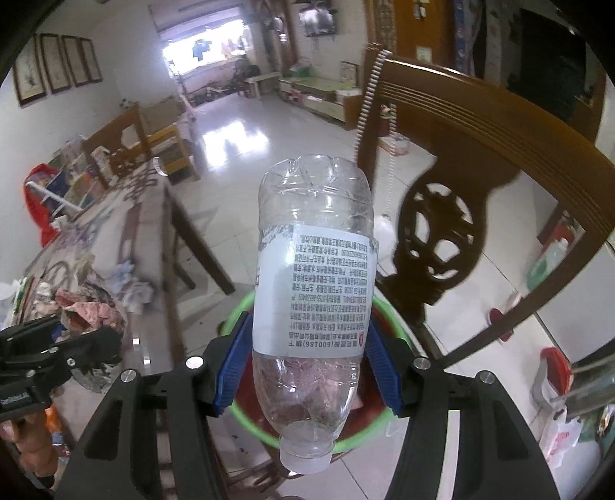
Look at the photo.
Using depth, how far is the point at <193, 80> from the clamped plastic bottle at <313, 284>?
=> ~5.790 m
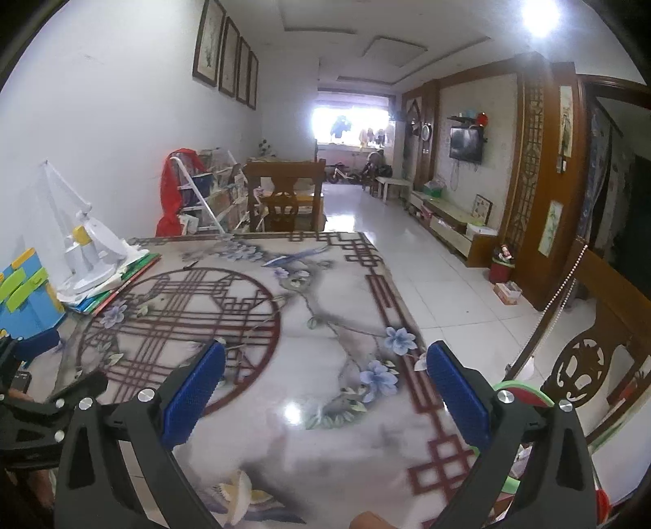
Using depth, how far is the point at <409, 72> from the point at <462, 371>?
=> ~4.626 m
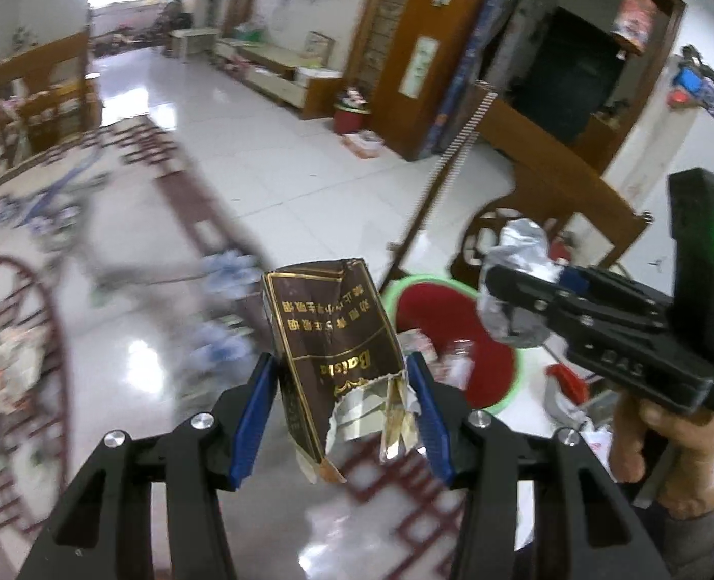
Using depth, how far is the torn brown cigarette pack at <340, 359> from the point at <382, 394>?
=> ~0.020 m
